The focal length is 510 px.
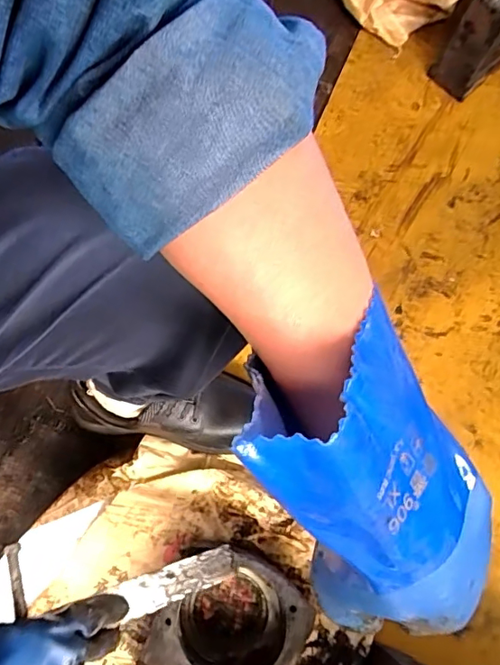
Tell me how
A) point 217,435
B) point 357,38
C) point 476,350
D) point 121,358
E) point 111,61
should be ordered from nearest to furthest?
point 111,61, point 121,358, point 217,435, point 476,350, point 357,38

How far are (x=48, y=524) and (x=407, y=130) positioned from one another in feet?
2.453

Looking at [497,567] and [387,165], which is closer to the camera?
[497,567]

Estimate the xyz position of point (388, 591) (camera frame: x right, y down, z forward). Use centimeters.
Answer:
(6.2, 11.8, 23.4)

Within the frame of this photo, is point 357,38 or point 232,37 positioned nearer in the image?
point 232,37

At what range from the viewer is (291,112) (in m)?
0.190

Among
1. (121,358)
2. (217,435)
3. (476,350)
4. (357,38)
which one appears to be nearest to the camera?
(121,358)

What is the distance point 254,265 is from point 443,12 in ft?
2.686

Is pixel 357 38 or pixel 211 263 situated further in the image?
pixel 357 38

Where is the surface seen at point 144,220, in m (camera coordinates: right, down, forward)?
(-0.043, -0.045, 0.205)

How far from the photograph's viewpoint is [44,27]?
0.163m

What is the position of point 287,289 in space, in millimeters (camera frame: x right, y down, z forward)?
(14, -16, 205)

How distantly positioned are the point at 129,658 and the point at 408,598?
48.3 centimetres

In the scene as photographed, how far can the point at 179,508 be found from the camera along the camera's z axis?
616 millimetres

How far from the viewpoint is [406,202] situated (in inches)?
30.70

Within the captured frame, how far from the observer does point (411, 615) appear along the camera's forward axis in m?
0.245

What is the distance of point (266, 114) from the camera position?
0.186 metres

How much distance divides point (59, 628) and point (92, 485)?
21.6cm

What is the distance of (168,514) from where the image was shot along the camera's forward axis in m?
0.612

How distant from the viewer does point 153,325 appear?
10.96 inches

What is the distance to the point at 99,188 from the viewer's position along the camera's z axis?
206 mm

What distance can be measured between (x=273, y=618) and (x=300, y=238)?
527 mm

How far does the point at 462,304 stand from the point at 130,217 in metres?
0.639
